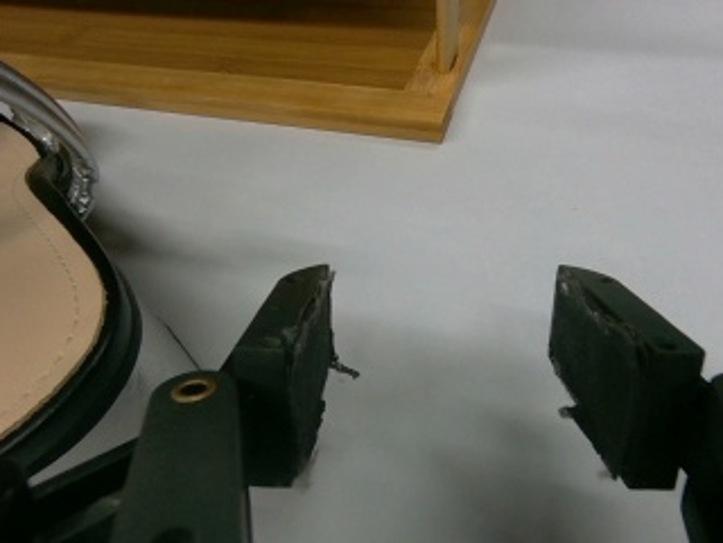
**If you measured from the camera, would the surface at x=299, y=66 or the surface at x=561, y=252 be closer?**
the surface at x=561, y=252

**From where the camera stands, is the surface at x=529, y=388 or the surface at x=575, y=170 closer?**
the surface at x=529, y=388

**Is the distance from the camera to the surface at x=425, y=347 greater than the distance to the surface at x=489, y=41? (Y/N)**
N

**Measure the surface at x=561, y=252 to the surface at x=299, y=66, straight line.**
roughly 15.0 centimetres

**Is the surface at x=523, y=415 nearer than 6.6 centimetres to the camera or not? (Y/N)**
N

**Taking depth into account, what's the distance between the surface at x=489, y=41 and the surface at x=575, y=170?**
roughly 10.0 centimetres

